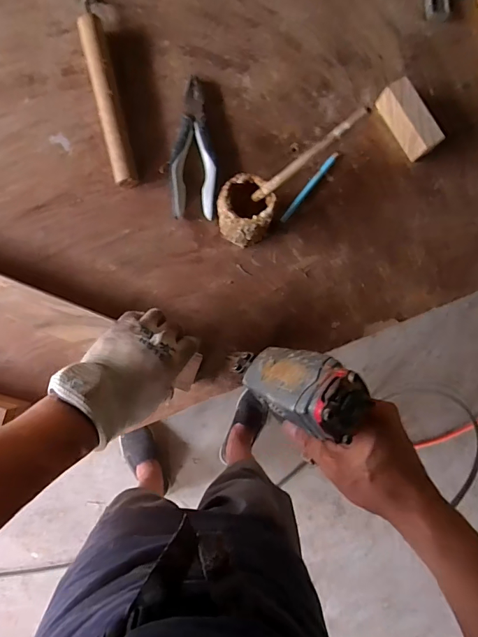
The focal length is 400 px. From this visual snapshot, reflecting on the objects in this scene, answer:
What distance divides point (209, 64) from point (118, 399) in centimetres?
50.0

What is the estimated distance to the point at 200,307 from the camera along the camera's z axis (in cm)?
56.3

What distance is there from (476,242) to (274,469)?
1035 millimetres

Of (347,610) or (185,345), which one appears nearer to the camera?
(185,345)

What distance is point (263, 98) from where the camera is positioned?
1.949 feet

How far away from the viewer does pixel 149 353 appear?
1.337ft

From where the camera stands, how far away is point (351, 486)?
0.345 m

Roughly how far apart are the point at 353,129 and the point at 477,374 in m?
1.266

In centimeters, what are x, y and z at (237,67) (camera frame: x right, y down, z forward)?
(-0.3, -36.9, 59.4)

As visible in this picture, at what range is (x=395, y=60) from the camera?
0.611m

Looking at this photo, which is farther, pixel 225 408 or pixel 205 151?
pixel 225 408

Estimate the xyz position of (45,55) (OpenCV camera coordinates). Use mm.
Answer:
(-273, -371, 572)

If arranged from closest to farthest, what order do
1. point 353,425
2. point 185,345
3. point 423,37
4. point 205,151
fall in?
point 353,425
point 185,345
point 205,151
point 423,37

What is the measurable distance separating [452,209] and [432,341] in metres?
0.951

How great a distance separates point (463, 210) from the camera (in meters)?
0.598

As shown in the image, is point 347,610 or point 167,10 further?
point 347,610

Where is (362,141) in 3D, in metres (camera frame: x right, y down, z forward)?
(0.183, -0.263, 0.601)

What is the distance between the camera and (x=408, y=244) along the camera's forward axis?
588mm

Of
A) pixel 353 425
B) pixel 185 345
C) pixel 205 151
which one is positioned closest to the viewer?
pixel 353 425

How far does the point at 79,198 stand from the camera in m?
0.564

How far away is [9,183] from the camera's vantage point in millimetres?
560

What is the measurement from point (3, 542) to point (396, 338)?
4.869ft

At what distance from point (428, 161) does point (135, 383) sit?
0.526 metres
